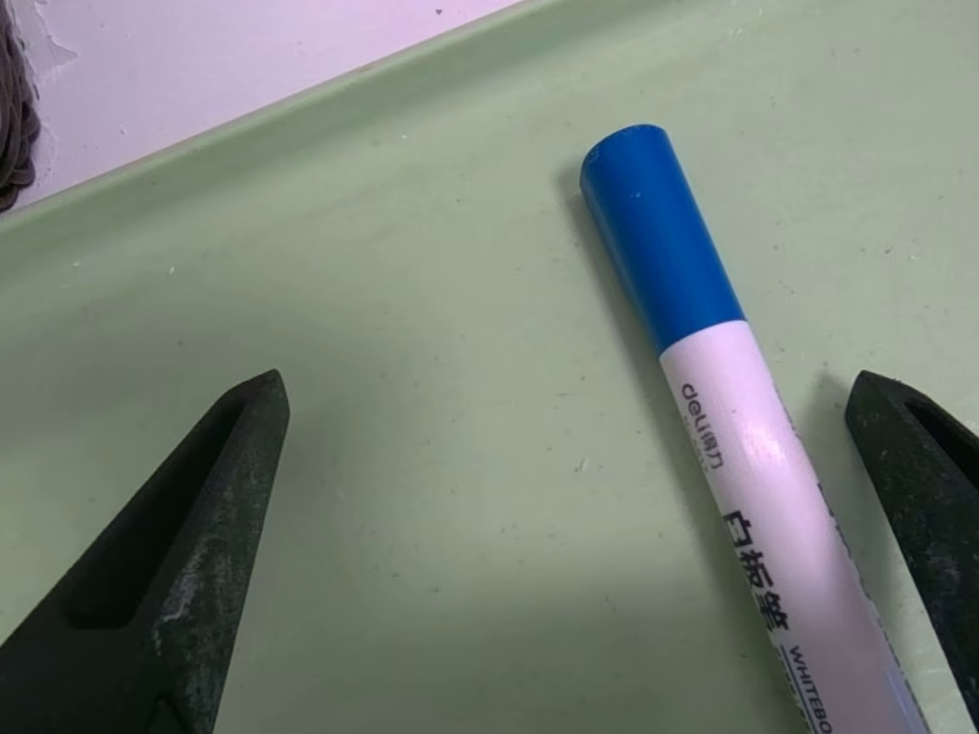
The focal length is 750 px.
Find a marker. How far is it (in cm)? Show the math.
Location: (856, 702)
Opposite edges: (719, 505), (809, 465)
Size in the image = sqrt((809 - 719)^2 + (505 - 465)^2) = 98 px
Real size ≈ 1.4 cm
Depth = focal length * real size / size in the image = 750 * 1.4 / 98 = 10.7 cm
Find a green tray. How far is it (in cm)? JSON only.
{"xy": [969, 161], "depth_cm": 13.2}
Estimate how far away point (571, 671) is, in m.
0.121
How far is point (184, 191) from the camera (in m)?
0.145
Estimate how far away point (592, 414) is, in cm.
13.0
